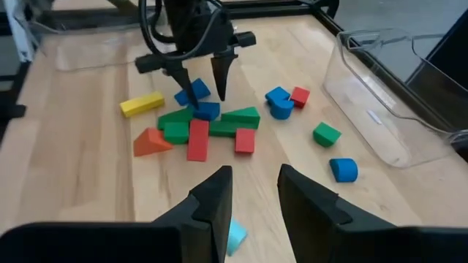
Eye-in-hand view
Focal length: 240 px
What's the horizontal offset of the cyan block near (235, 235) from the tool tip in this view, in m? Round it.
0.01 meters left
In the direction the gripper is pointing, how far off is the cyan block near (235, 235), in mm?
126 millimeters
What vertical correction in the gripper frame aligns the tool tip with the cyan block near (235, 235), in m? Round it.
0.16 meters down
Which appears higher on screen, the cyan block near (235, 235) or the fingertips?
the fingertips
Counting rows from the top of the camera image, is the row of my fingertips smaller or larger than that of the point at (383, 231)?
smaller
